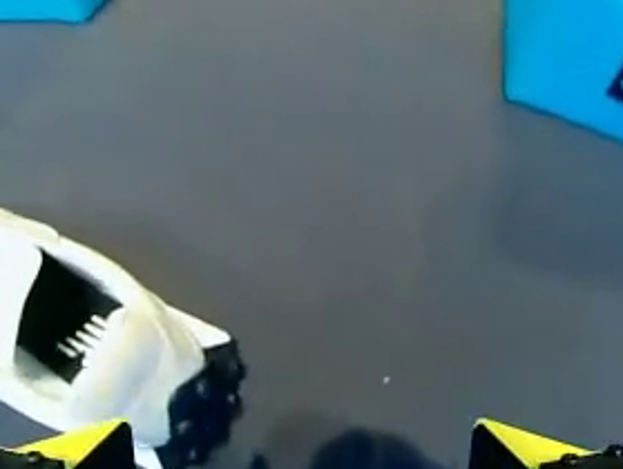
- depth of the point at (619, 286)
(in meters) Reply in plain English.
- The camera is separated from the point at (619, 286) by 0.290m.
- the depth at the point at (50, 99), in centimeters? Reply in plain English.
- The camera is separated from the point at (50, 99) by 36.6cm.
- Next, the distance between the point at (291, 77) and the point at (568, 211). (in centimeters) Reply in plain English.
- The point at (291, 77) and the point at (568, 211) are 24.1cm apart.
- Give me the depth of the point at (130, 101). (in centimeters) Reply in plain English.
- In this image, the depth of the point at (130, 101) is roughly 36.0cm.
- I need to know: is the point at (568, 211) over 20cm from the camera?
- yes
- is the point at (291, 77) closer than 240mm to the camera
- no
